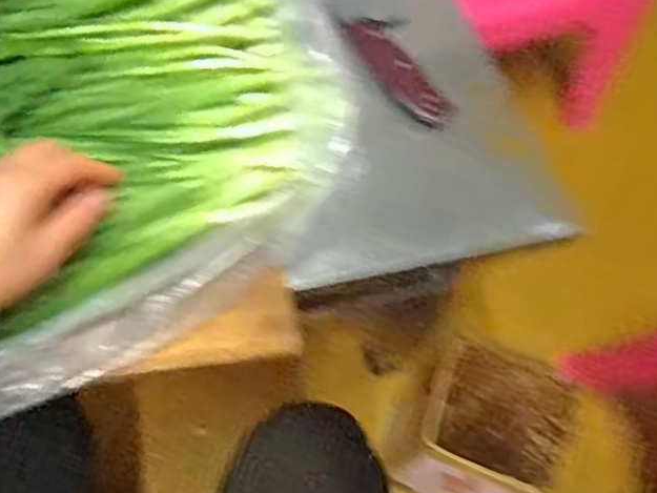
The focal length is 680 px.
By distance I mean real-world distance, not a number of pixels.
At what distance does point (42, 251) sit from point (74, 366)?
0.112 metres

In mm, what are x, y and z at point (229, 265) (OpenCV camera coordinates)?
(-69, 12, 457)

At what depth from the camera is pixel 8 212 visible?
347mm

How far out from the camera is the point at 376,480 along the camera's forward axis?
0.581 m

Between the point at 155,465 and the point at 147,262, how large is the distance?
1.744 ft

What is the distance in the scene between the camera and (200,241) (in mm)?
446

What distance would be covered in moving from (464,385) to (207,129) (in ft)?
1.334

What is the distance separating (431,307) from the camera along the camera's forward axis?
1016 millimetres

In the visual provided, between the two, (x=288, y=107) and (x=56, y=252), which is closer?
(x=56, y=252)

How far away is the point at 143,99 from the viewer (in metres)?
0.455

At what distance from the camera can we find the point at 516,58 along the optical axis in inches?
43.83

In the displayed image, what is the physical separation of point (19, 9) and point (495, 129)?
837 mm

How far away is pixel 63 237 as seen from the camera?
1.218ft

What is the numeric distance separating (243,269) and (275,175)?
0.070m

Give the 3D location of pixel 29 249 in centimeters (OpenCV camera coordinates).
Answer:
(-16.7, 0.3, 35.6)

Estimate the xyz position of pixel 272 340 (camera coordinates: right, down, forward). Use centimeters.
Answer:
(-4.5, 6.5, 49.8)

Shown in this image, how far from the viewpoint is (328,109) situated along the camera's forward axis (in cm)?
46.5

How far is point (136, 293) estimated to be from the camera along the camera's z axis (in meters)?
0.442

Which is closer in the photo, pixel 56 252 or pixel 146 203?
pixel 56 252

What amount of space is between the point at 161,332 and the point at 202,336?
38mm
